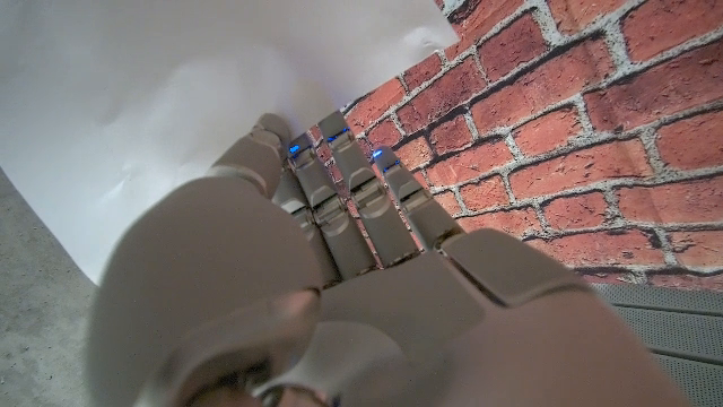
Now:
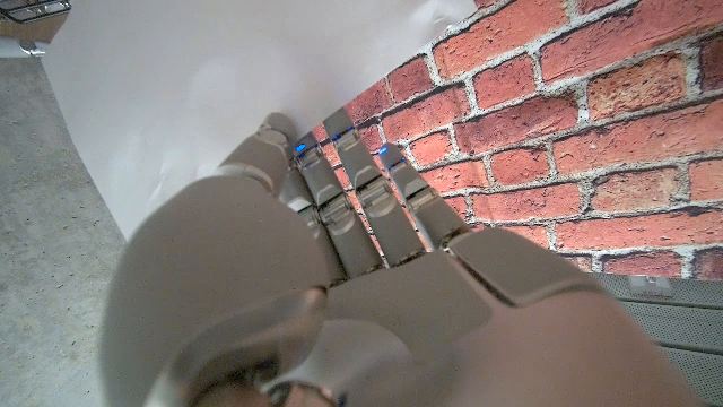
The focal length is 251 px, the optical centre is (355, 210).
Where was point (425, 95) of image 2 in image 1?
[535, 63]
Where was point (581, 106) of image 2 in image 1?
out of view
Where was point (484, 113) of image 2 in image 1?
[642, 68]
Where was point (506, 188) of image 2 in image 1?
[690, 174]
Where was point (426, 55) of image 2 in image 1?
[536, 9]
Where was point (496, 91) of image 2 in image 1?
[667, 29]
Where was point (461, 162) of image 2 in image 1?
[597, 145]
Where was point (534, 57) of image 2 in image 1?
out of view
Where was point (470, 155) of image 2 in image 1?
[615, 133]
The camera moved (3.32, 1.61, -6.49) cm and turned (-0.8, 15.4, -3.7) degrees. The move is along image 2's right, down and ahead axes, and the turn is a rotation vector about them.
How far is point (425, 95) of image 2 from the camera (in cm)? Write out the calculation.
Match in image 1: (535, 63)
Lens distortion: small, but non-square pixels can throw off triangulation
Depth by eye ~ 48.8 cm
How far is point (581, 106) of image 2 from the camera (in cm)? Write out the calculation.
Match in image 1: out of view, so can't triangulate
Depth by eye ~ 37.1 cm
